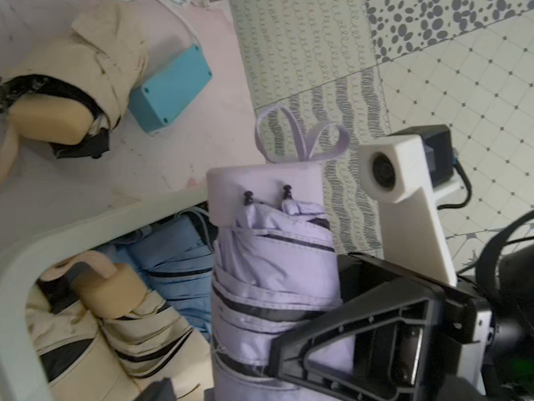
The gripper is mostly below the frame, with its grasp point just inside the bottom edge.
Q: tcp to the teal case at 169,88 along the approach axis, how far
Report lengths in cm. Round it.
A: 37 cm
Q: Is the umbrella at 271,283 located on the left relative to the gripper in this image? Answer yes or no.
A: yes
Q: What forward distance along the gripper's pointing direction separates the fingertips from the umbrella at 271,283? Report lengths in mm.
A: 52 mm
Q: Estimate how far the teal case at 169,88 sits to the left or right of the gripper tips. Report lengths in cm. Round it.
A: 17 cm left
